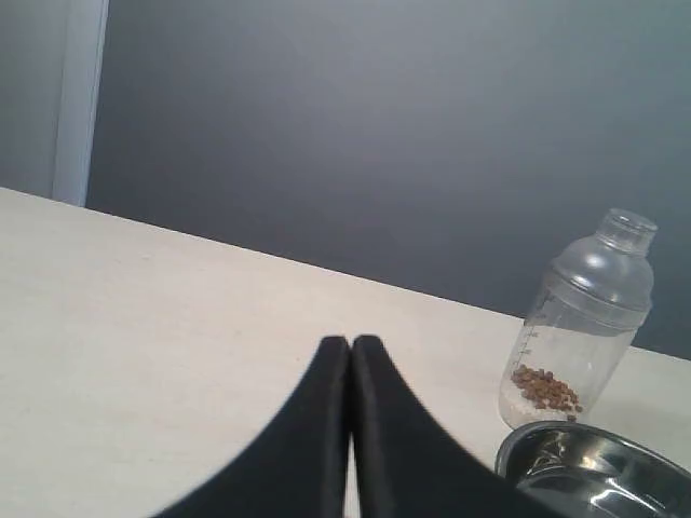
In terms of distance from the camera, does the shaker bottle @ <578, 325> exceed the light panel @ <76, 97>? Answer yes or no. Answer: No
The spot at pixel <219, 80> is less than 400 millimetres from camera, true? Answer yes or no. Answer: No
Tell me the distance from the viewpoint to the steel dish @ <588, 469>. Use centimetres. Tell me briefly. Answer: The range from the camera to the steel dish @ <588, 469> is 46.8 centimetres.
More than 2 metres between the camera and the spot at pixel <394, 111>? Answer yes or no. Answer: No
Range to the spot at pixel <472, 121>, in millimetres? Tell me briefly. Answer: The distance from the camera to the spot at pixel <472, 121> is 962 millimetres.
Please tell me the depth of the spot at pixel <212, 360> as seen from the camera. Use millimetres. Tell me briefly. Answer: The depth of the spot at pixel <212, 360> is 477 millimetres.
